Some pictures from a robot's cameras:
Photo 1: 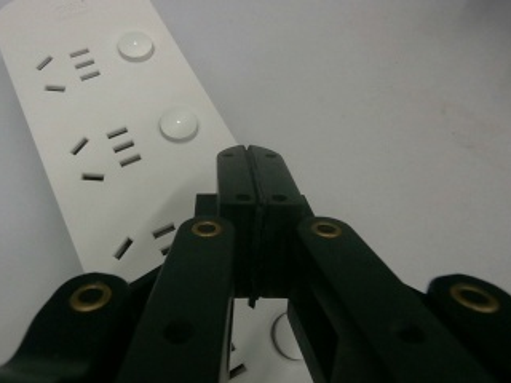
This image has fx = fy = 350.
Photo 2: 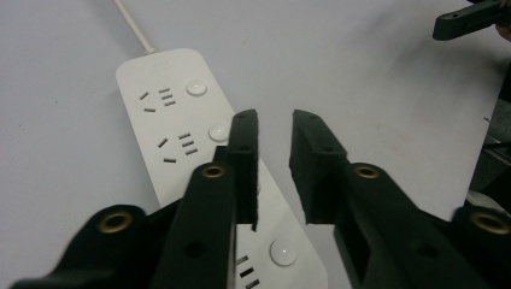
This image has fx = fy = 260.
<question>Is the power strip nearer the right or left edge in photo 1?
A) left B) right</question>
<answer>A</answer>
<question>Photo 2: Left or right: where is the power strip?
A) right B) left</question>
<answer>B</answer>
